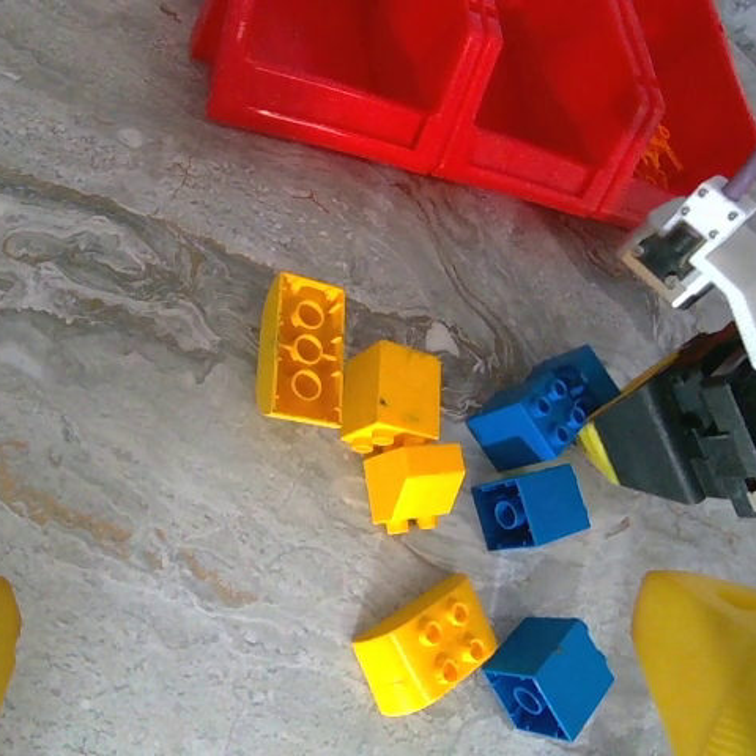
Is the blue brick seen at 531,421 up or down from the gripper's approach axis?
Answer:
Down.
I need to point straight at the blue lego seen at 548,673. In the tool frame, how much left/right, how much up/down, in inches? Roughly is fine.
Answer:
Right 4 inches, down 6 inches.
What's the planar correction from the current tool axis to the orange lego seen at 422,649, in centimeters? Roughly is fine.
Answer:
Right 4 centimeters, down 13 centimeters.
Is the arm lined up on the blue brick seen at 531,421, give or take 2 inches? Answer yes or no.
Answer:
No.
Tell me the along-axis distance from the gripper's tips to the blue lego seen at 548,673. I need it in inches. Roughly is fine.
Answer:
4 inches.
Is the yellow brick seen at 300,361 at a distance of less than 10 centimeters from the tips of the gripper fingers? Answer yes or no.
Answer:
No.
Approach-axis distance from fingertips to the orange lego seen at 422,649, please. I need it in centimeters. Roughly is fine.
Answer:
11 centimeters.
